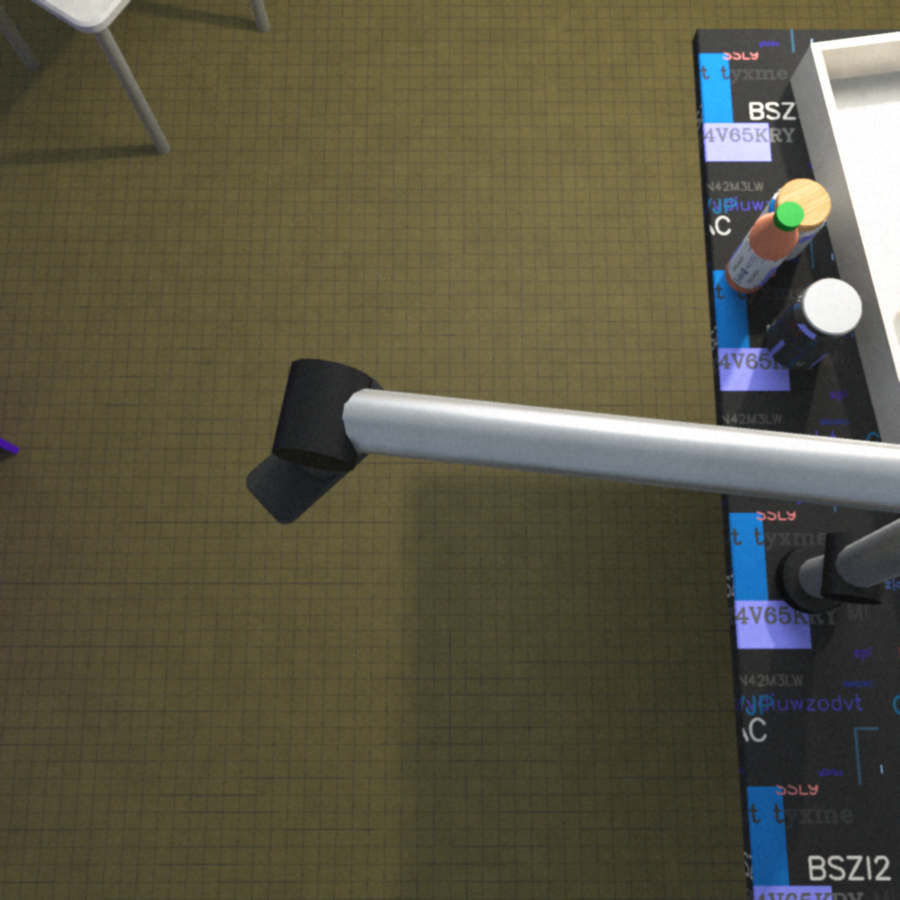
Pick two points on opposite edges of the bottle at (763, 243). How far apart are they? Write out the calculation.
Actual size: about 4.9 cm
Opposite edges: (748, 232), (782, 259)
Apparent size = sqrt((782 - 748)^2 + (259 - 232)^2) = 43 px
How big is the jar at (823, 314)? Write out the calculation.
Actual size: about 12.7 cm
Opposite edges: (777, 361), (851, 287)
Apparent size = sqrt((851 - 777)^2 + (361 - 287)^2) = 105 px
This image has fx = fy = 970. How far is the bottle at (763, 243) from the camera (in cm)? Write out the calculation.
Depth = focal length * actual size / apparent size = 970 * 4.9 / 43 = 110.5 cm
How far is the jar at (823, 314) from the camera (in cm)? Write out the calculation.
Depth = focal length * actual size / apparent size = 970 * 12.7 / 105 = 117.3 cm
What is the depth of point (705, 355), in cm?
210.3
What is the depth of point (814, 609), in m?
1.089
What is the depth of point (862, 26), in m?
2.288
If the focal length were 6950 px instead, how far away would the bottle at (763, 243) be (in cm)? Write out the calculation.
Depth = focal length * actual size / apparent size = 6950 * 4.9 / 43 = 792.0 cm
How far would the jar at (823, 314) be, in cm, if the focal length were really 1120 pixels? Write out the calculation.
Depth = focal length * actual size / apparent size = 1120 * 12.7 / 105 = 135.5 cm
